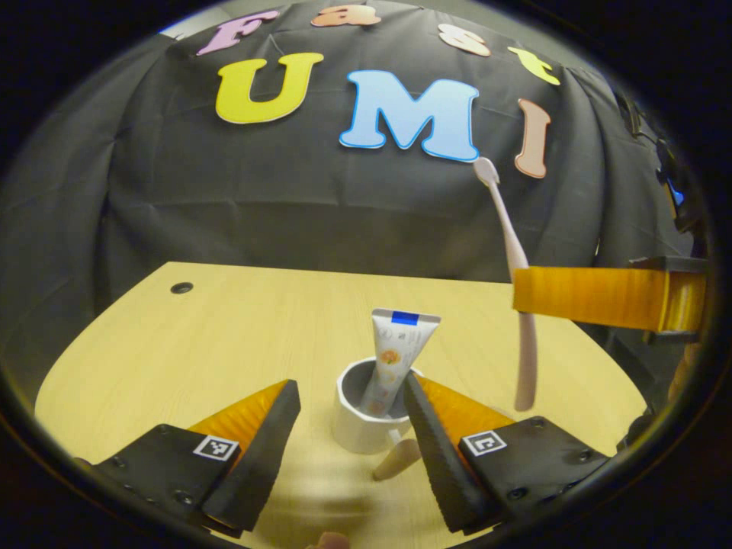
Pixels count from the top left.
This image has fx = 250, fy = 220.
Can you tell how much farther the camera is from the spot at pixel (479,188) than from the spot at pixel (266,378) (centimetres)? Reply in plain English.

Along the optical axis, the spot at pixel (479,188) is offset behind the spot at pixel (266,378) by 35.5cm.

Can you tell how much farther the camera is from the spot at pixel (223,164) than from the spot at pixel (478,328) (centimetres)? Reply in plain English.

Along the optical axis, the spot at pixel (223,164) is offset behind the spot at pixel (478,328) by 7.4cm.

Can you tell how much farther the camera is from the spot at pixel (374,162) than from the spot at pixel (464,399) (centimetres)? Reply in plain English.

Along the optical axis, the spot at pixel (374,162) is offset behind the spot at pixel (464,399) by 49.3cm.

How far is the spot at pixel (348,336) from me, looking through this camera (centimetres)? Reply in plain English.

Relative to the camera, the spot at pixel (348,336) sits at a depth of 41.0cm.

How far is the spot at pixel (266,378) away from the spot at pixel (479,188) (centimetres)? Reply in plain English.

The segment joining the spot at pixel (266,378) and the spot at pixel (479,188) has a length of 75.0cm.

